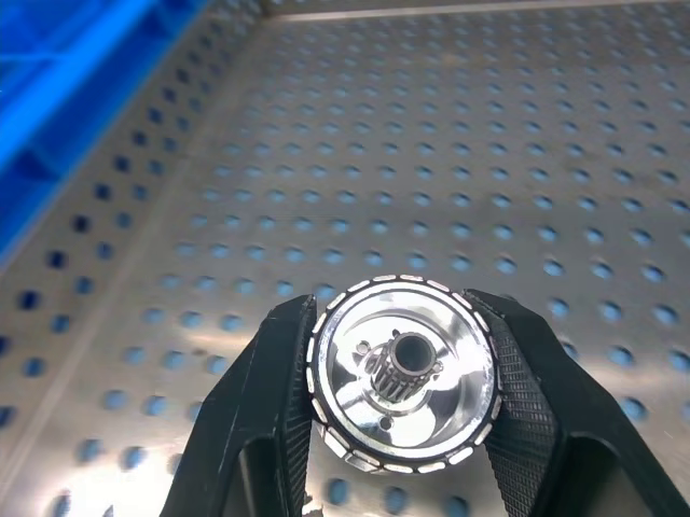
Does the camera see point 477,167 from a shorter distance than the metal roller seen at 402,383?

no

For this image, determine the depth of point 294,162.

about 21.4 centimetres

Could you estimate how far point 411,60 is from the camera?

about 25.1 centimetres

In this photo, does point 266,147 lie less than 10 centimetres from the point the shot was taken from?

no

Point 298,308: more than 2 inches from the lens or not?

yes

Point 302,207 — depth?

about 19.6 centimetres

